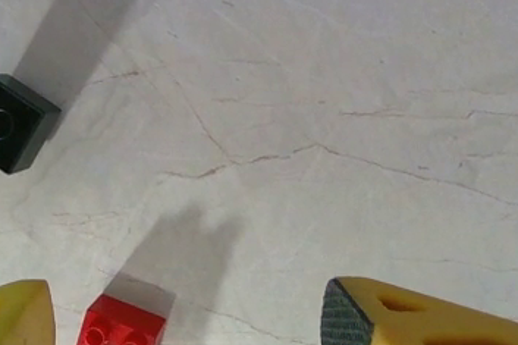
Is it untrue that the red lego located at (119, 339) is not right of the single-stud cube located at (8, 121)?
Yes.
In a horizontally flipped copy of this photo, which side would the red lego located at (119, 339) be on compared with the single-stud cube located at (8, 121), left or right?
Left.
